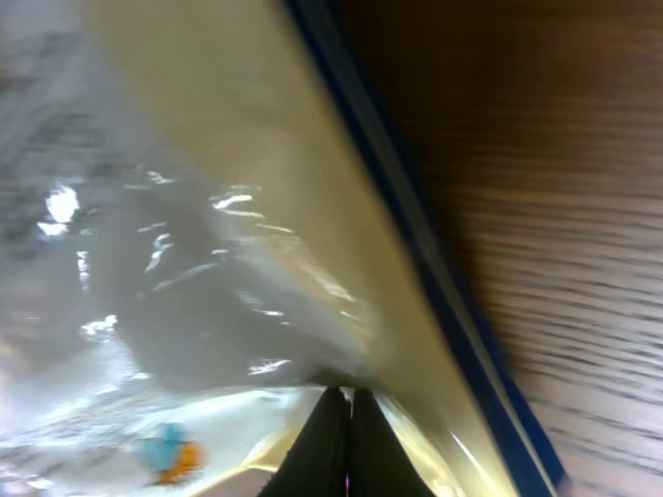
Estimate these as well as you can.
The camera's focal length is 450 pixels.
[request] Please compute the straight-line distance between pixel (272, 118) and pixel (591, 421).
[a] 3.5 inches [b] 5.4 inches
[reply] a
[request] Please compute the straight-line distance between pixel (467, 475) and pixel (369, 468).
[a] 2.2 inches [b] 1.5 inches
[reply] a
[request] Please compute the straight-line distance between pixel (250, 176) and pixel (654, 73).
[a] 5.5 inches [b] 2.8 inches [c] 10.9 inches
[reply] b
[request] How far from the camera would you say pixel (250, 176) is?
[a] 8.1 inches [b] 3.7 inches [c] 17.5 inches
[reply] b
